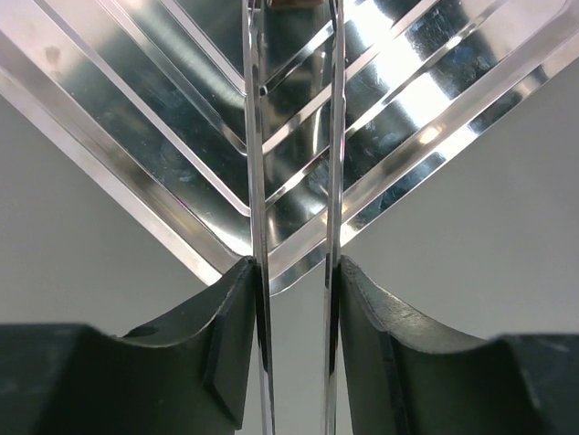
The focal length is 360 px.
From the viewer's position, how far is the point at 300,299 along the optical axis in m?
0.215

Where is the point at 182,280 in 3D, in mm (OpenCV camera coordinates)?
(-63, 37, 210)

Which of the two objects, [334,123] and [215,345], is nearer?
[215,345]

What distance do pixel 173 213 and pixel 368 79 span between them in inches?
4.82

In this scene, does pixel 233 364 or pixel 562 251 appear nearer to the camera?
pixel 233 364

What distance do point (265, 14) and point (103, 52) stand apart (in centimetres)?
7.9

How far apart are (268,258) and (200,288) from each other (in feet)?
0.147

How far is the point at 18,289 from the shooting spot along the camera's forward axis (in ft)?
0.690

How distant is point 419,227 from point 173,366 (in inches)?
6.94

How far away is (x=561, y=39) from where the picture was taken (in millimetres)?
166

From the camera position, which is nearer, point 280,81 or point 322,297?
point 280,81

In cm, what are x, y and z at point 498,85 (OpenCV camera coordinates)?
(10.3, -6.5, 17.3)

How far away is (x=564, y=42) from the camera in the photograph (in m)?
0.166

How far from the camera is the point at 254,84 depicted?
0.175 meters

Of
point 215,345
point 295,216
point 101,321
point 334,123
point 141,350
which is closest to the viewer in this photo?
point 141,350

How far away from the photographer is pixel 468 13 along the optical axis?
6.57 inches

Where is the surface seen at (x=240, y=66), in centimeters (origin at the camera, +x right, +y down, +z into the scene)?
(-2.4, -7.3, 17.3)

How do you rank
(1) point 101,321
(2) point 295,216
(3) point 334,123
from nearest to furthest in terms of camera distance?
(3) point 334,123 < (2) point 295,216 < (1) point 101,321

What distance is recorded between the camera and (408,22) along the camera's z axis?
0.551 feet

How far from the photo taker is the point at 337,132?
0.583 ft

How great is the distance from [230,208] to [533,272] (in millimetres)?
185

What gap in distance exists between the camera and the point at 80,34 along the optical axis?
0.551 ft

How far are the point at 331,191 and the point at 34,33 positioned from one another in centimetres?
16.1
